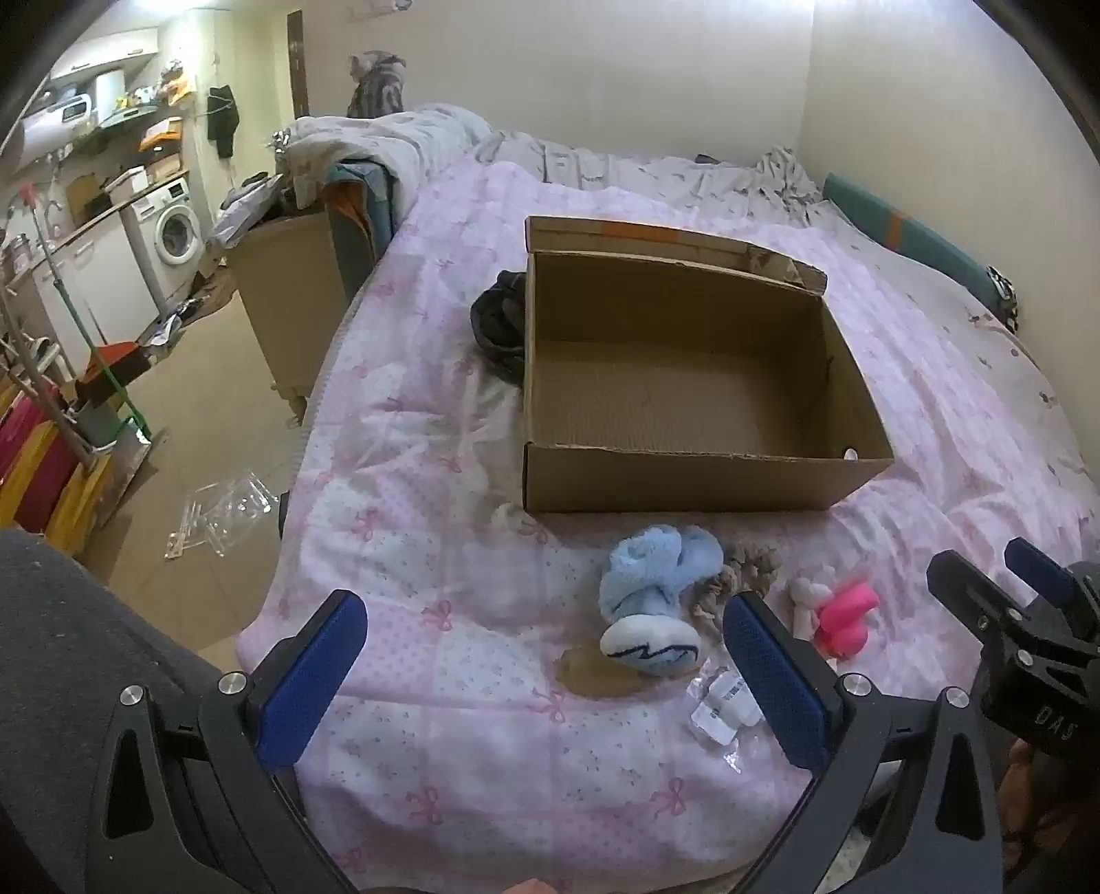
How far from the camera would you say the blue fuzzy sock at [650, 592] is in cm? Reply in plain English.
Looking through the camera, the blue fuzzy sock at [650, 592] is about 21.6 centimetres away.
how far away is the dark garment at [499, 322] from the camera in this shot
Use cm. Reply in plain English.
The z-distance from the camera to the dark garment at [499, 322] is 40.8 centimetres.
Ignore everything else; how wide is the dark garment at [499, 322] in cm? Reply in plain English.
The dark garment at [499, 322] has a width of 5.4 centimetres.
